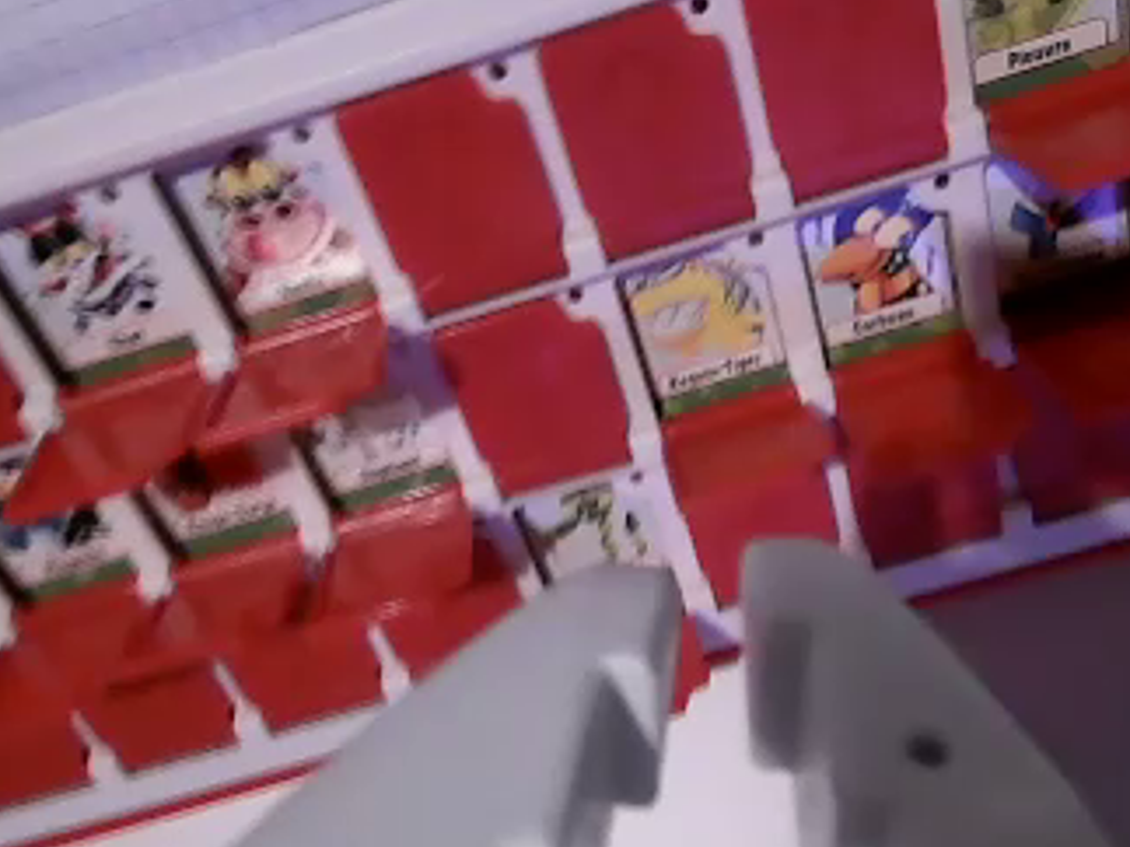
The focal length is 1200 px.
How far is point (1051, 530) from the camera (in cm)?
23.2
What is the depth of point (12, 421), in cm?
20.1
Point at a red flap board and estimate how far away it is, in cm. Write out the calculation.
Position in the image: (641, 85)
Edges: (619, 18), (689, 234)
Size in pixels = √((689 − 619)² + (234 − 18)²) = 227 px
True size ≈ 3.4 cm
Distance = focal length × true size ÷ size in pixels = 1200 × 3.4 ÷ 227 = 18.0 cm
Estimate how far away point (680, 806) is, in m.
0.248
